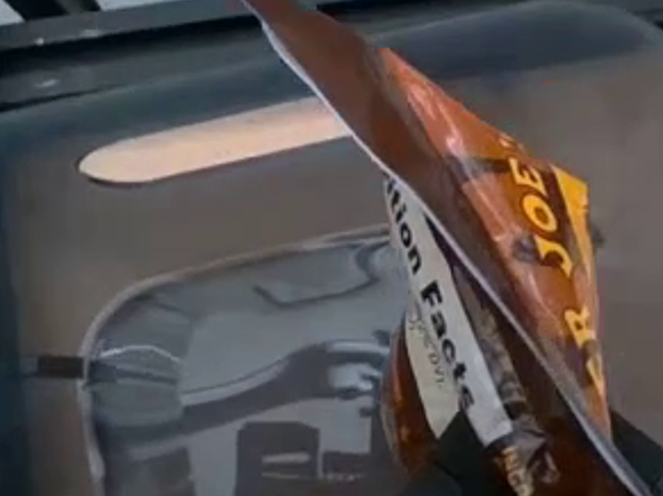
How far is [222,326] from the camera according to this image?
181 mm

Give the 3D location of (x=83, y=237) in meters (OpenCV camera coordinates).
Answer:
(-0.058, -0.002, 0.187)

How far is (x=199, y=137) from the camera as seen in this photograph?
18.7 centimetres

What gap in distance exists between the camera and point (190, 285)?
0.184 metres

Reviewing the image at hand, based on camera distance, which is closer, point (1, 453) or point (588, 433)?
point (588, 433)

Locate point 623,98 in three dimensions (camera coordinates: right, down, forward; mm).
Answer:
(72, -37, 176)

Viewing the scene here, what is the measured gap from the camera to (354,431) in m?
0.171

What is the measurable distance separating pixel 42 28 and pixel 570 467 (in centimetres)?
15.8

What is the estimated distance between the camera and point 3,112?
183 millimetres

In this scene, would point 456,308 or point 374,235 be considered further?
point 374,235

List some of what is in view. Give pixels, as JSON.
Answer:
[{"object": "orange-brown packet", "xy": [490, 299]}]

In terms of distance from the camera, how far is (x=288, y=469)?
172 millimetres

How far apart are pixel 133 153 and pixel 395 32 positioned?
0.229 ft

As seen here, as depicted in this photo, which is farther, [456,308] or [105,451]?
[105,451]

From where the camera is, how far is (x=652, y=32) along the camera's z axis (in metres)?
0.175

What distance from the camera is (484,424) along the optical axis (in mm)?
78

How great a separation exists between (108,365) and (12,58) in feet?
0.240
